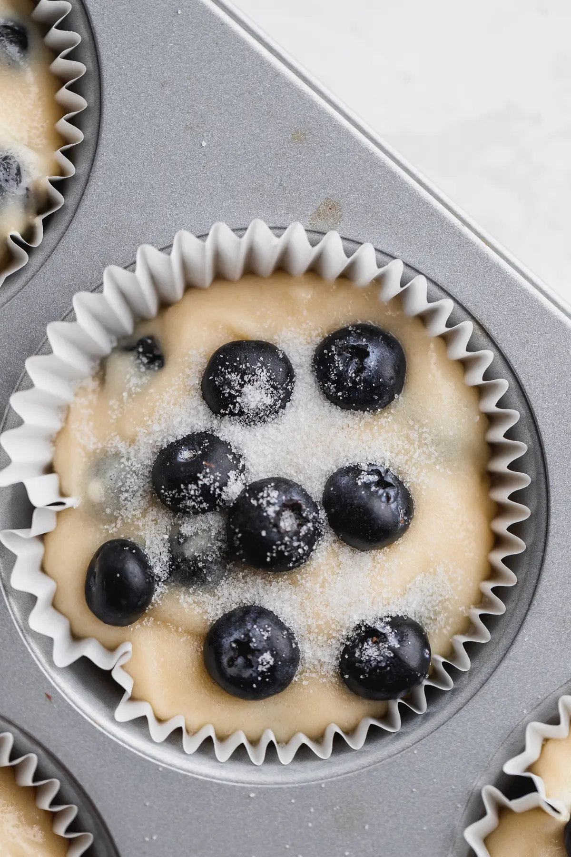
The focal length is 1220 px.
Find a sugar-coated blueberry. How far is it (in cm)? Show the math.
Position in the image: (251, 653)
Endpoints: (212, 625), (291, 681)
Span in the image = √((291 − 212)² + (681 − 625)²) = 97 px
Physical span ≈ 1.3 cm
Distance = focal length × physical span ÷ span in the image = 1220 × 1.3 ÷ 97 = 16.4 cm
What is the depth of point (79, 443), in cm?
17.3
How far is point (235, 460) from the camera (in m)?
0.168
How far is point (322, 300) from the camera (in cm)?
17.6
